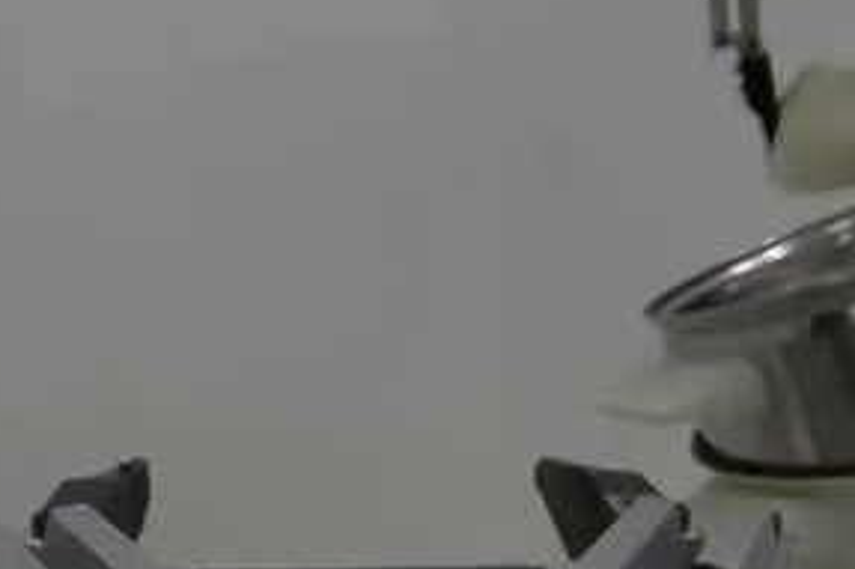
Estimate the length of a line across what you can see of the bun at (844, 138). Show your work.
Real size: about 5.5 cm
Endpoints: (844, 64), (844, 186)
Size in pixels = 186 - 64 = 122 px
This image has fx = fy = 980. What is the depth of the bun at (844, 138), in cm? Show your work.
Depth = focal length * real size / size in pixels = 980 * 5.5 / 122 = 44.2 cm
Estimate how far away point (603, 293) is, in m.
0.712
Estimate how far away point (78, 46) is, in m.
0.719
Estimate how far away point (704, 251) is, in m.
0.708
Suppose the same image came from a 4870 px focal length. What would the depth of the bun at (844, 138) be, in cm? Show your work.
Depth = focal length * real size / size in pixels = 4870 * 5.5 / 122 = 219.5 cm
